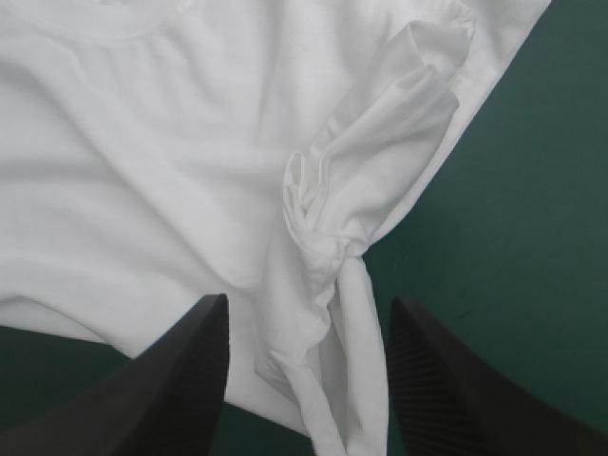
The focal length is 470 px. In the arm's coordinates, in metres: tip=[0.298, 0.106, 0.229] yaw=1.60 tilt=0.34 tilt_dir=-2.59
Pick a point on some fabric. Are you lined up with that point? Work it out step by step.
Fabric: pixel (197, 147)
Going straight down, the gripper lands at: (347, 250)
Error right in the image ≈ -0.088 m
Error up in the image ≈ 0.055 m
Image right, in the arm's axes = (cos(yaw), sin(yaw)) = (cos(1.60), sin(1.60)) = (-0.029, 1.000)
Image up, in the arm's axes = (-sin(yaw), cos(yaw)) = (-1.000, -0.029)
Move = error right * image right + error up * image up = -0.088 * (-0.029, 1.000) + 0.055 * (-1.000, -0.029) = (-0.052, -0.090) m
Goal = tip + move = (0.298, 0.106) + (-0.052, -0.090) = (0.246, 0.016) m
Length of the move = sqrt((-0.052)^2 + (-0.090)^2) = 0.104 m
Lined up (within 0.02 m)? 0.104 >= 0.02, so no
